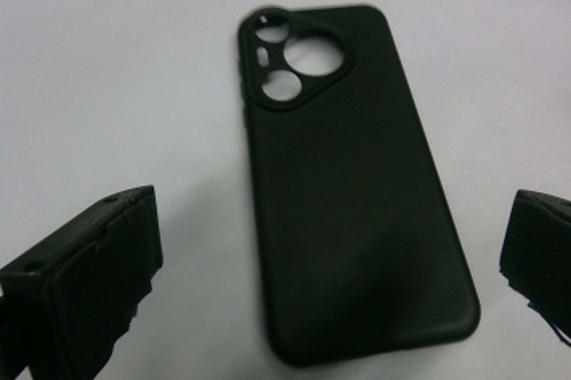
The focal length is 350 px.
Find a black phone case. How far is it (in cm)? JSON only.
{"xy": [369, 291], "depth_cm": 12.5}
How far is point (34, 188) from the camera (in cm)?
14.6
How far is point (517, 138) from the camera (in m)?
0.161
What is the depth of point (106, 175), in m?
0.149
